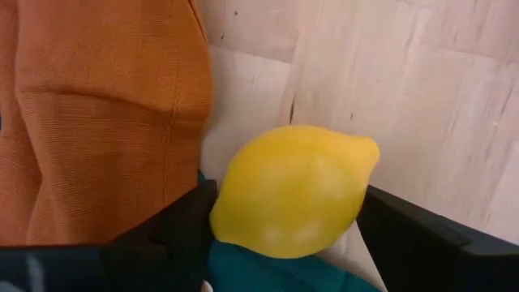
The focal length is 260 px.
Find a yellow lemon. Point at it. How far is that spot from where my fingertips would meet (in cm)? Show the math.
Where the fingertips would meet: at (283, 193), depth ~ 10.9 cm
Yellow lemon: at (287, 208), depth ~ 8.0 cm
Forward = object depth - fingertip depth = 8.0 - 10.9 = -2.9 cm
Right of the fingertips ~ -0.1 cm
Down from the fingertips ~ 0.0 cm
Straight-line distance = sqrt(forward**2 + right**2 + down**2) = sqrt((-2.9)**2 + (-0.1)**2 + 0.0**2) = 2.9 cm
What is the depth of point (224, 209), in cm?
8.5
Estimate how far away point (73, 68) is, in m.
0.088
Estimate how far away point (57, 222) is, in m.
0.078
